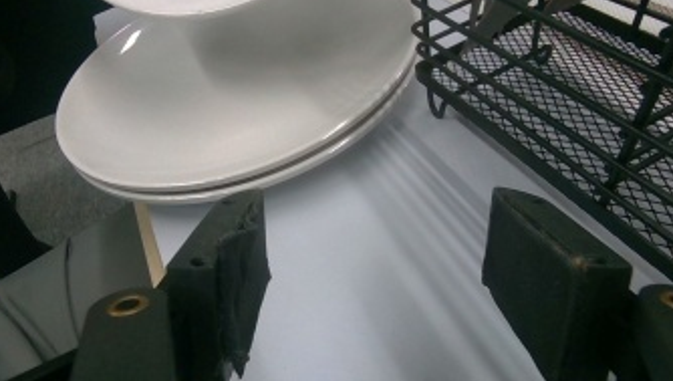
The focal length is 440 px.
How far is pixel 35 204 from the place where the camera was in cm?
120.9

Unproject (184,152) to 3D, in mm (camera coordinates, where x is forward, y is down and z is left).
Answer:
(214, -19, 74)

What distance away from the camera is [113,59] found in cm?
26.8

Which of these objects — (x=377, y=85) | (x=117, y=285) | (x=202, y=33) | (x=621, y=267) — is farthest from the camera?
(x=202, y=33)

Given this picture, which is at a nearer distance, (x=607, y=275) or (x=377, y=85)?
(x=607, y=275)

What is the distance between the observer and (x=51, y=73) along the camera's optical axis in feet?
3.713

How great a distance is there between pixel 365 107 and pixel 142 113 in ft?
0.438

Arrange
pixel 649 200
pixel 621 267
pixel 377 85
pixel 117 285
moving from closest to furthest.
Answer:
pixel 621 267, pixel 649 200, pixel 377 85, pixel 117 285

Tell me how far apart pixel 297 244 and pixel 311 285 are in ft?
0.065

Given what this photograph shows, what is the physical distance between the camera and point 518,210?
0.283 ft

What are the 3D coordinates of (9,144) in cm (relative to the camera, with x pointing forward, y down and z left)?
(141.9, -15.1, 106.7)

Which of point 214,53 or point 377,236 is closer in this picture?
point 377,236

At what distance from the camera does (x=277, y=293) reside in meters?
0.165

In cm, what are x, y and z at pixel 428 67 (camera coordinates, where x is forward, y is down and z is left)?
(19.0, -5.4, -4.0)

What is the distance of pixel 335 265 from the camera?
167 millimetres

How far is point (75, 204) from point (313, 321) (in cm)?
123.8

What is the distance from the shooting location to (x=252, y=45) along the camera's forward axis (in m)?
0.271

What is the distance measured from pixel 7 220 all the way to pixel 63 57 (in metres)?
0.900

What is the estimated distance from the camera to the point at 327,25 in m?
0.264

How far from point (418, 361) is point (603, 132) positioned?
123 mm

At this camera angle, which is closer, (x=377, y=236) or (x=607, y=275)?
(x=607, y=275)

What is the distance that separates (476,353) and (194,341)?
3.84 inches

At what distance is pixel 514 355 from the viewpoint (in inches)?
5.26
